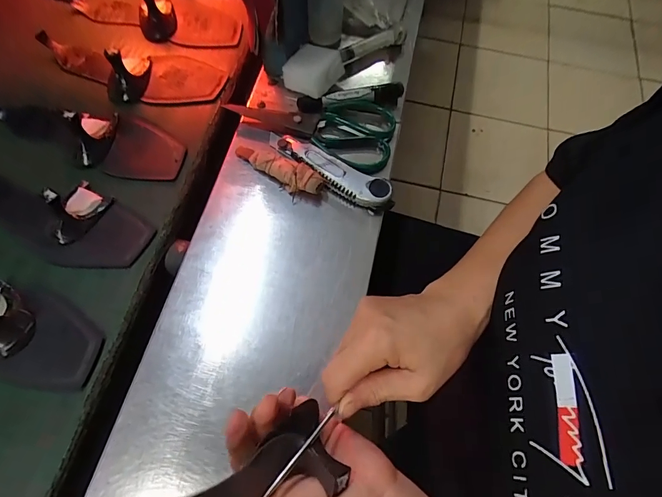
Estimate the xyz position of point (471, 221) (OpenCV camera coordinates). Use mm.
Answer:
(535, -101, 1441)

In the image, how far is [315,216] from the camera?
0.431 metres

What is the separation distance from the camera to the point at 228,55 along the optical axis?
21.62 inches

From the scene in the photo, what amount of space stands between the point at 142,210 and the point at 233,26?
1.064ft

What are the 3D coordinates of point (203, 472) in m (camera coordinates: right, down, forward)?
(-0.107, 0.189, 0.319)

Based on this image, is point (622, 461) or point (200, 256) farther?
point (200, 256)

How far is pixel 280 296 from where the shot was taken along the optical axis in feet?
1.271

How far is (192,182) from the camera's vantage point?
1.520 feet

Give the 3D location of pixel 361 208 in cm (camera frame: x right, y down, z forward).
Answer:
(3.5, -4.6, 43.9)

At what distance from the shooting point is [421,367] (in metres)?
0.257

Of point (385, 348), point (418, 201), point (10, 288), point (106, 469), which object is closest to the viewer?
point (385, 348)

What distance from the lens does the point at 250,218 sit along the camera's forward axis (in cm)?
42.2

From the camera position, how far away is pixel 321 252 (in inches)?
16.34

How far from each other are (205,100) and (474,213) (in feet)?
3.836

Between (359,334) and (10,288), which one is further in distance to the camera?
(10,288)

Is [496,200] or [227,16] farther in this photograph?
[496,200]

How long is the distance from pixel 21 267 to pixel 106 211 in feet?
0.332

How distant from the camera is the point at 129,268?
41.2 centimetres

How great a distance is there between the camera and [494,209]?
1.433 m

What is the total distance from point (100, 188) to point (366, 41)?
0.400 metres

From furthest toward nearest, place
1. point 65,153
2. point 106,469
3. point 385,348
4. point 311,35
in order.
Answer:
point 311,35 > point 65,153 > point 106,469 > point 385,348

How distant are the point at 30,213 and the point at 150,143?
6.08 inches

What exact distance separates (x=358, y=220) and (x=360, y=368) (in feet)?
0.713
